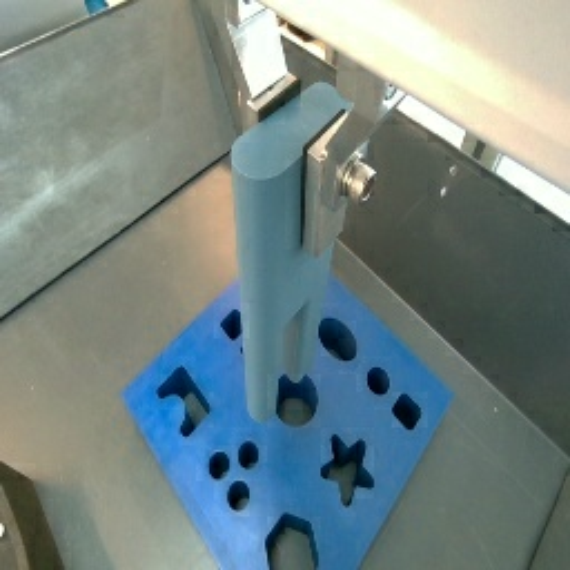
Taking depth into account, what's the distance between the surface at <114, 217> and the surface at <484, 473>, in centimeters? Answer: Around 51cm.
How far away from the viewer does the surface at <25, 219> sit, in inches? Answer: The depth is 17in.
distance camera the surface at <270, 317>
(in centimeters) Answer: 16cm or so.
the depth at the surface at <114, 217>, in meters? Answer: Around 0.49m.
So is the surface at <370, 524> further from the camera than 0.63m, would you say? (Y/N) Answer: N.
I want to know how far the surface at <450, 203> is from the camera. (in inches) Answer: Estimated at 15in.
